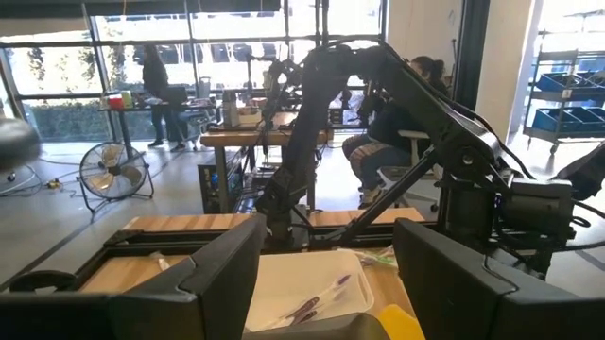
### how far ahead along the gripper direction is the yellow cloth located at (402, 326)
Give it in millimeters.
245

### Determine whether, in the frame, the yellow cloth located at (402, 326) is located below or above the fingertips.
below

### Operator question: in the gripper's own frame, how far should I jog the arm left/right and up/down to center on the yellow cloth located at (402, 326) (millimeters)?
right 132 and down 306

